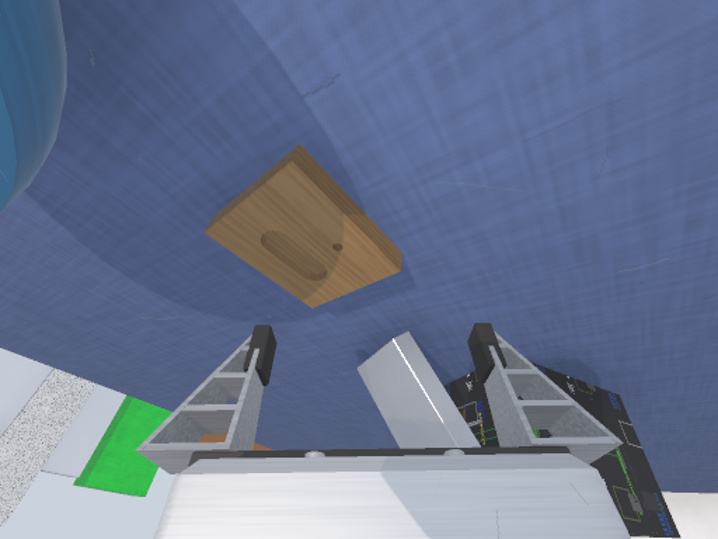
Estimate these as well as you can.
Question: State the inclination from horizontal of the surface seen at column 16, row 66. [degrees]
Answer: 86

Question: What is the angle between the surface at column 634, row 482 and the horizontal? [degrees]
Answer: 90

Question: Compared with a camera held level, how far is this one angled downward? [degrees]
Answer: 41

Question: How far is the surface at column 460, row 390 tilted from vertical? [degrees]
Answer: 0

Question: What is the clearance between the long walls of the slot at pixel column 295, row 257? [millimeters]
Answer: 14

